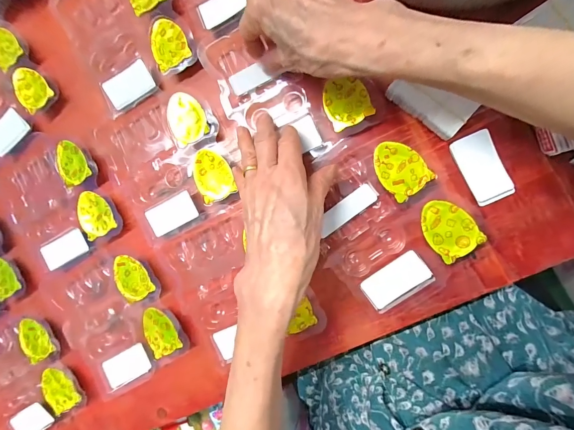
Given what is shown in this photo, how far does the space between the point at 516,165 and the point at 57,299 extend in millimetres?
505

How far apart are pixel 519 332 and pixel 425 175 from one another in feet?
0.59

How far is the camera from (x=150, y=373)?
0.32 meters

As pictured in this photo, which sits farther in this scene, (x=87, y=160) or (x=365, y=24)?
(x=87, y=160)

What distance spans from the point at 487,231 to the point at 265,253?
0.20 m

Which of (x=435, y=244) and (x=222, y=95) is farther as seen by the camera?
(x=222, y=95)

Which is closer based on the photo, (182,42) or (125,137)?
(182,42)

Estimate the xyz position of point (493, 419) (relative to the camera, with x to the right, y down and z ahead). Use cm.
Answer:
(13.2, 13.0, 19.0)

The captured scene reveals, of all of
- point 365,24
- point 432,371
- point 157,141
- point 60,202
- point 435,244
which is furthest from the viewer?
point 60,202

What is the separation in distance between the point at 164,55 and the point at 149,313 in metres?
0.27

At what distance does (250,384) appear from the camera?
0.21 m

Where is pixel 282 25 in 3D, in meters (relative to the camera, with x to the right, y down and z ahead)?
(-0.003, -0.134, 0.211)

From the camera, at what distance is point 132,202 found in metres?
0.33

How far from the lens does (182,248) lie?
12.67 inches

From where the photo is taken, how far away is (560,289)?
33.45 inches

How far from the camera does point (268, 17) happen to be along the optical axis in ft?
0.70

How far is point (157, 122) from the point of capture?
33.1 centimetres

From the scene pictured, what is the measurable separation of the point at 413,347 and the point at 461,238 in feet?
0.44

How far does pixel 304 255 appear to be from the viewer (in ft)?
0.67

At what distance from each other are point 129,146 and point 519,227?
1.309 ft

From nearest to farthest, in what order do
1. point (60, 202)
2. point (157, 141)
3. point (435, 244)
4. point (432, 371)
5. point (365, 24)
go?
point (365, 24)
point (435, 244)
point (432, 371)
point (157, 141)
point (60, 202)

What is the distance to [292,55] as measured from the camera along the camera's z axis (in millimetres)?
222

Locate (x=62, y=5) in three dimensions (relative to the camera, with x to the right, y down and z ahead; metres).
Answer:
(-0.254, -0.238, 0.337)
